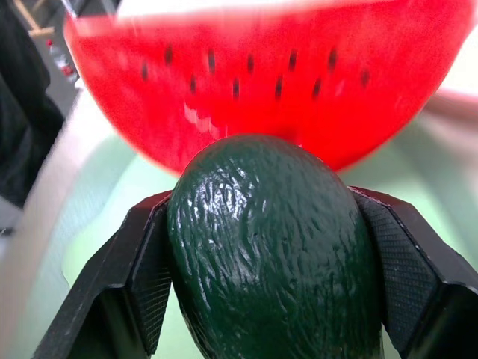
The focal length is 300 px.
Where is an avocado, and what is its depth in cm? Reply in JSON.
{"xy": [274, 280], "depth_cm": 6.0}
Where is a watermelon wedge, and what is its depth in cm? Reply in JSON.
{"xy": [329, 76], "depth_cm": 11.3}
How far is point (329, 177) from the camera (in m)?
0.08
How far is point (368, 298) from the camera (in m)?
0.07
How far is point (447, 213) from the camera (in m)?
0.13
